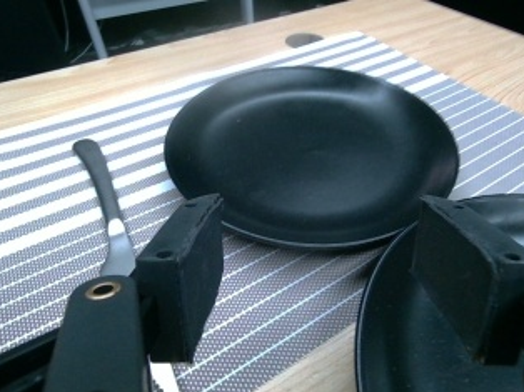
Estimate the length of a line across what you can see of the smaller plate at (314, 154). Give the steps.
Physical span ≈ 20.2 cm
Edge pixels: (166, 158), (458, 158)
Span in the image = 458 - 166 = 292 px
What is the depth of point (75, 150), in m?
0.287
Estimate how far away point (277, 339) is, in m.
0.189
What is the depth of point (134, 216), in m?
0.247
